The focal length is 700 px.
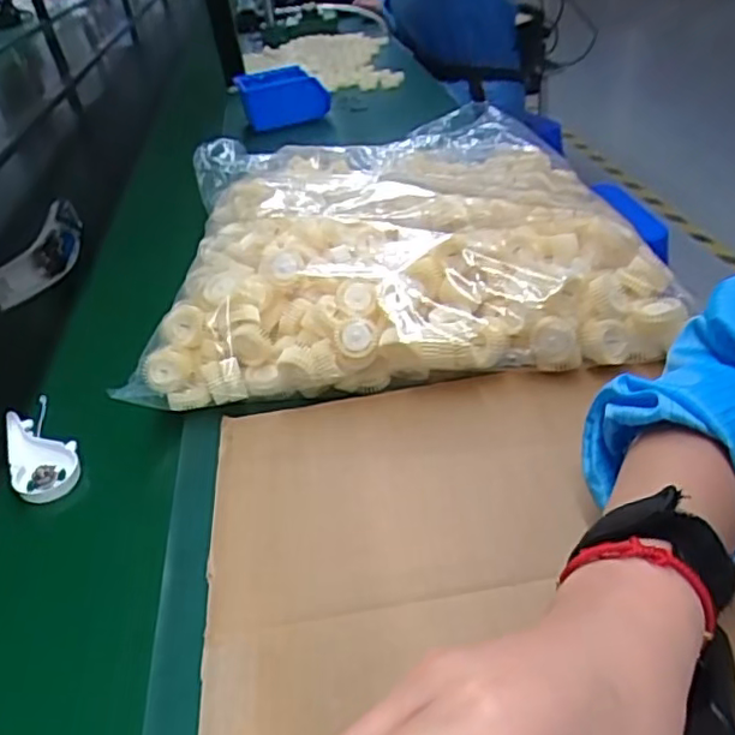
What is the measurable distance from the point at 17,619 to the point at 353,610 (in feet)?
1.056

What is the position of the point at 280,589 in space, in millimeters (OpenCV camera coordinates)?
(-48, 121, 382)

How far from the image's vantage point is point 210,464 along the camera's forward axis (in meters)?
0.495

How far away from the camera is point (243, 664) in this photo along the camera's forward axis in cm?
34.8

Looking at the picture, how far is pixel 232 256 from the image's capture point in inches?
22.52

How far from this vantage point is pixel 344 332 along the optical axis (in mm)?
497

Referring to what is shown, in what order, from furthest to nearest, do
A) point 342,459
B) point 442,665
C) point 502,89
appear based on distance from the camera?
point 502,89, point 342,459, point 442,665

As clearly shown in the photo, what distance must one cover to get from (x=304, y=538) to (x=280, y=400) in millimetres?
146

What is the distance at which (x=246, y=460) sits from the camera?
0.476 m

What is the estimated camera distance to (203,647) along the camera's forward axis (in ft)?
1.193

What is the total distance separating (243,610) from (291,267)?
0.862 ft

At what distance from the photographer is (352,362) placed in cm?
50.1

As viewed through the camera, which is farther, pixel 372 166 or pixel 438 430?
pixel 372 166

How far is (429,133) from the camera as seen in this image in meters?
0.837

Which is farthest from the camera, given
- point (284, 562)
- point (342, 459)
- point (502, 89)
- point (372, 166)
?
point (502, 89)

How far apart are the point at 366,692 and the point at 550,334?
0.882 feet

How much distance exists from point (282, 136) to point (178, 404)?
0.701m

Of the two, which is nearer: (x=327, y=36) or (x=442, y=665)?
(x=442, y=665)

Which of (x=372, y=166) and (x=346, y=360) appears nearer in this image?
(x=346, y=360)

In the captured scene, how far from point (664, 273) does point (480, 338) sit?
152 millimetres

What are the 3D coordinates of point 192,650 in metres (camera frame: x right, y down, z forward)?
(-0.092, 0.149, 0.367)

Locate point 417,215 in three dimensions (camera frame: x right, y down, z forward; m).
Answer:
(0.041, -0.124, 0.568)

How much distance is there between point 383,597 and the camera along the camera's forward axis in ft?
1.221
